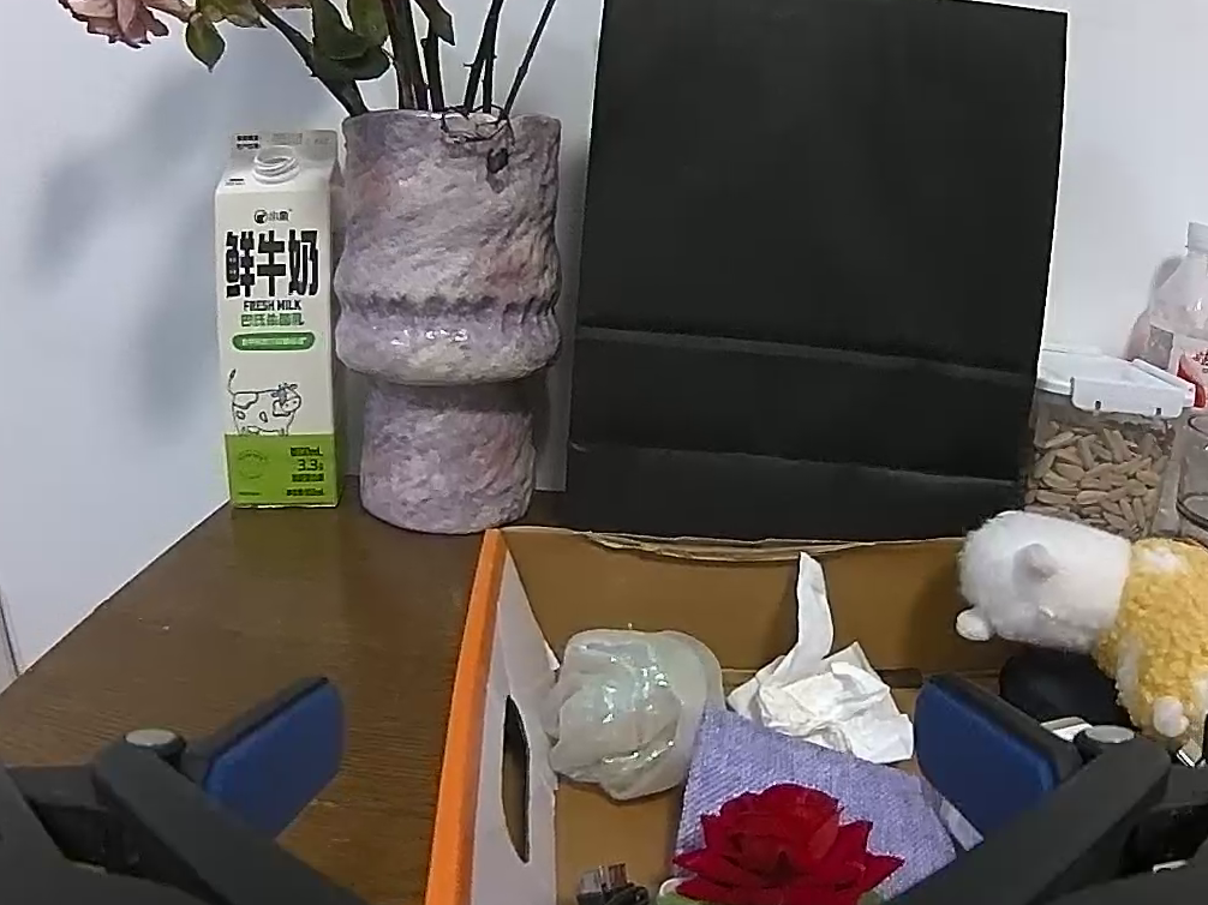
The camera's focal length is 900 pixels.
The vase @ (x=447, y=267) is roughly 126 millimetres across.
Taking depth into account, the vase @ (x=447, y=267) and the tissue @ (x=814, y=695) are 285 millimetres apart.
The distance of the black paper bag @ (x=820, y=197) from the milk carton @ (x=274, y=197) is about 313 millimetres.
